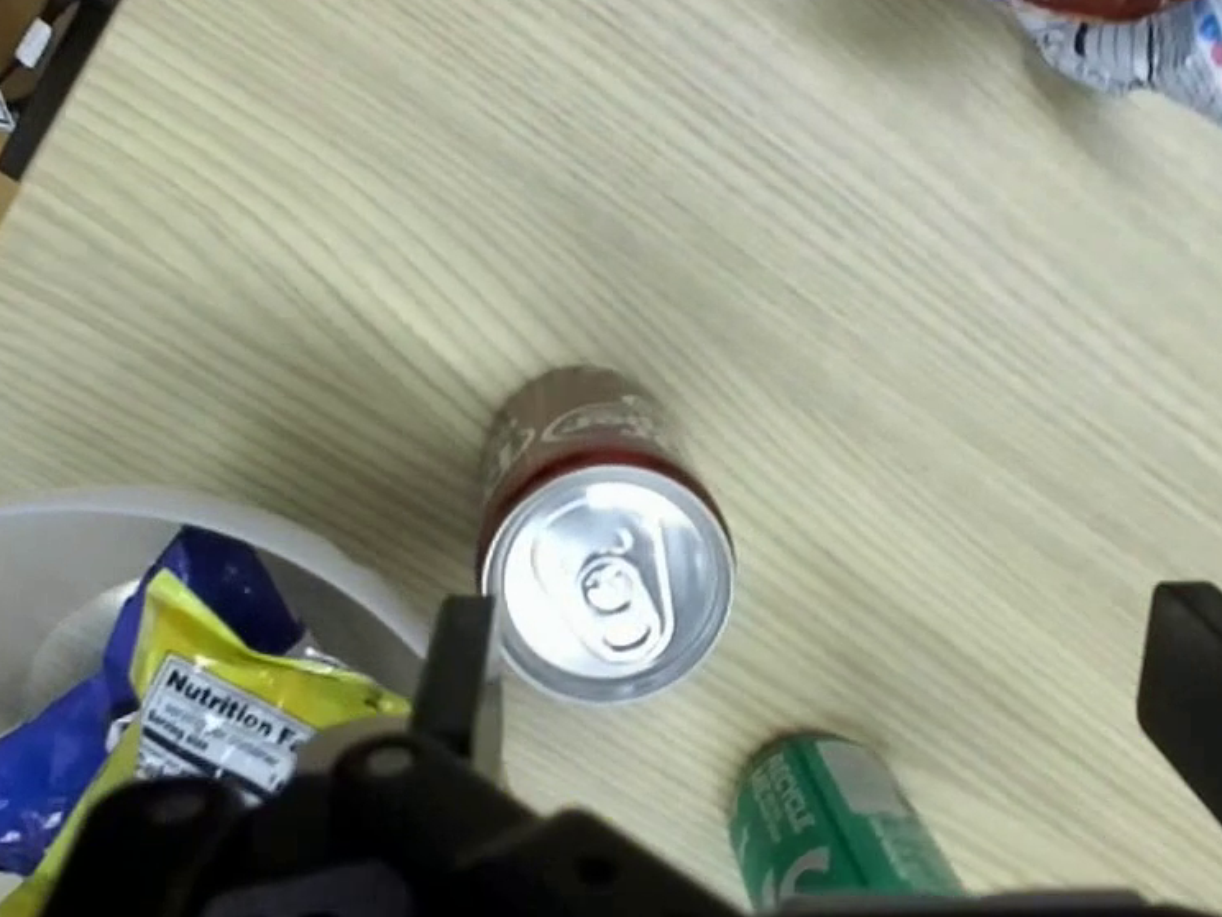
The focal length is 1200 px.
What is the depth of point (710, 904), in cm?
8.9
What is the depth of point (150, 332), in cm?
33.8
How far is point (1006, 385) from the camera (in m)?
0.358
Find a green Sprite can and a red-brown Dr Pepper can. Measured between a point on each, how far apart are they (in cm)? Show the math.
Green Sprite can: at (833, 829), depth ~ 33.2 cm
Red-brown Dr Pepper can: at (611, 580), depth ~ 25.7 cm
Difference across the image ~ 9.5 cm
Depth difference = 33.2 - 25.7 = 7.5 cm
Straight-line distance = sqrt(difference across the image**2 + depth difference**2) = sqrt(9.5**2 + 7.5**2) = 12.1 cm
